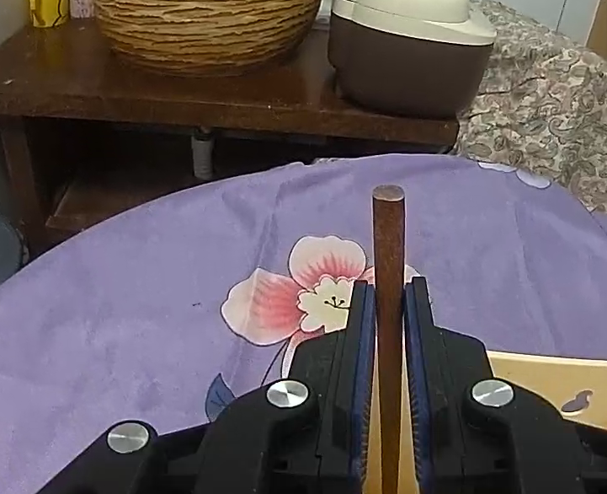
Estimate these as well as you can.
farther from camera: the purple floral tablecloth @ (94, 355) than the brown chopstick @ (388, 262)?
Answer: Yes
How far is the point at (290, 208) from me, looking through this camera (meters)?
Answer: 0.479 meters
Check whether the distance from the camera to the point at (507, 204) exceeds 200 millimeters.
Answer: Yes
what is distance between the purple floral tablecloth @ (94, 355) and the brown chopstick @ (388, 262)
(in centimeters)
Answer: 30.1 centimeters
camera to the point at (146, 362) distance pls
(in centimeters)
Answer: 34.9 centimeters
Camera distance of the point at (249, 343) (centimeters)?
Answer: 37.2 centimeters
